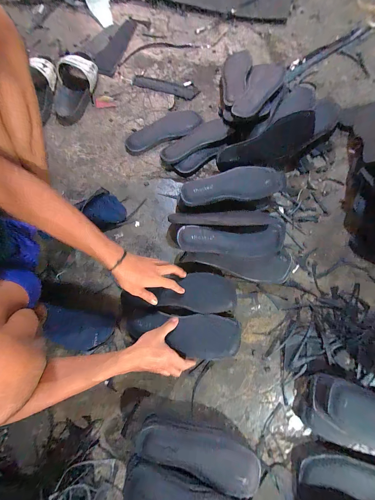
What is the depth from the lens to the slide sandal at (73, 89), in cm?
65.8
